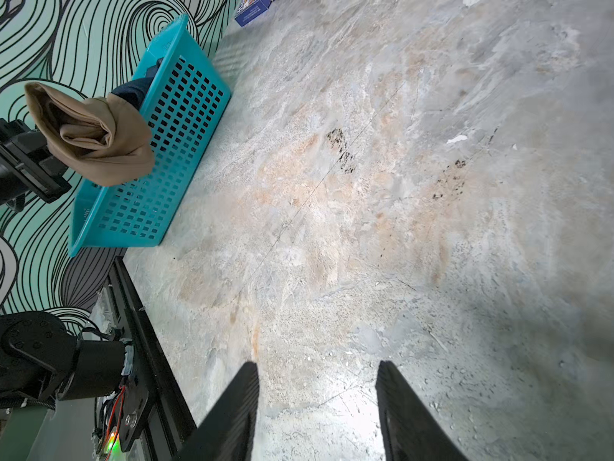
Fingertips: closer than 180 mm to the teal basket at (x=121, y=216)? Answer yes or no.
No.
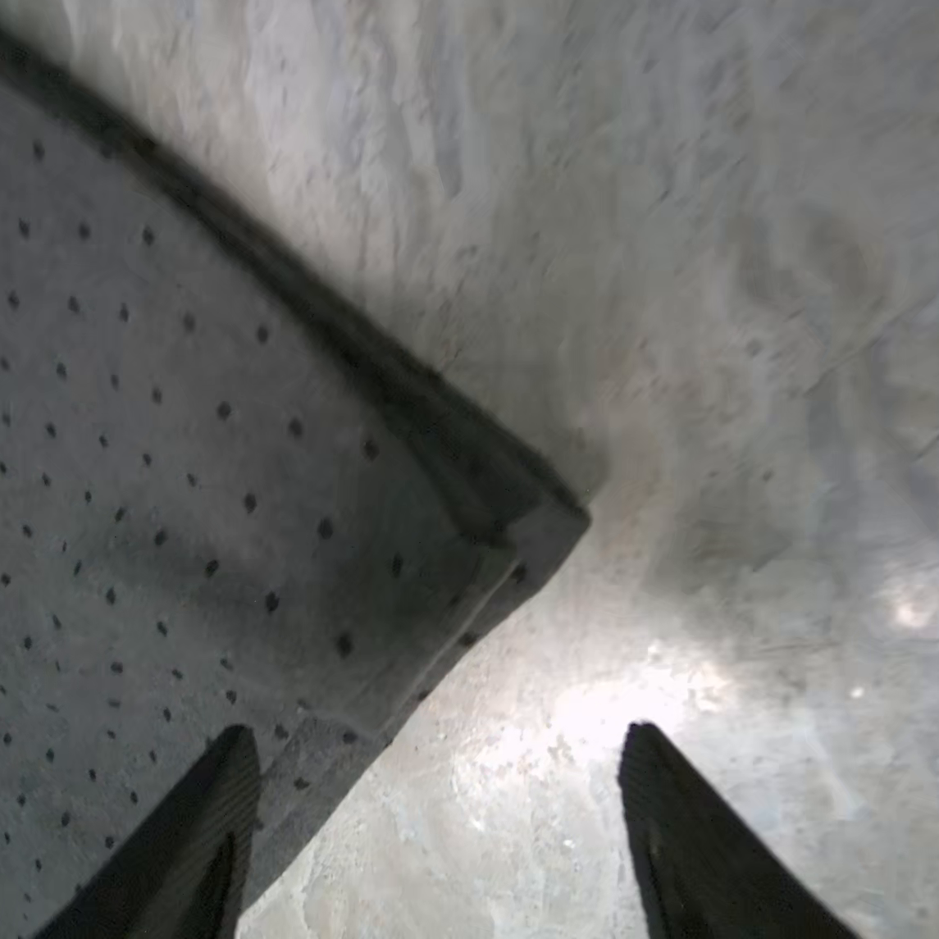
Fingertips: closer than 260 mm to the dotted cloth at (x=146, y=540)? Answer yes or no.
Yes.
